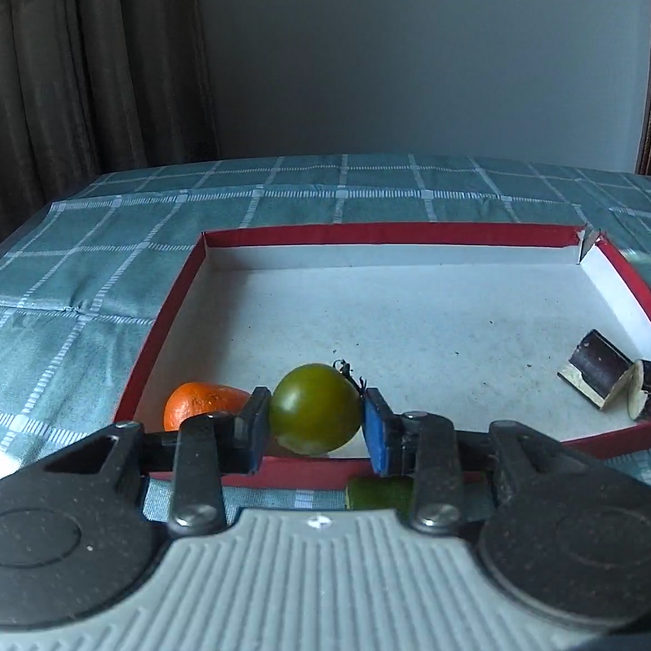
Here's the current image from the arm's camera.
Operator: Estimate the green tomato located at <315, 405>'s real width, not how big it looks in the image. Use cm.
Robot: ~2.8 centimetres
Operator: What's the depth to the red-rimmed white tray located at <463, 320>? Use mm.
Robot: ~263 millimetres
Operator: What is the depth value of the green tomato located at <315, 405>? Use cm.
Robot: ~12.1 centimetres
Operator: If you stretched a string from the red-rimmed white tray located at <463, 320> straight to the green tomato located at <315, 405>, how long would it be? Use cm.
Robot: ~17.2 centimetres
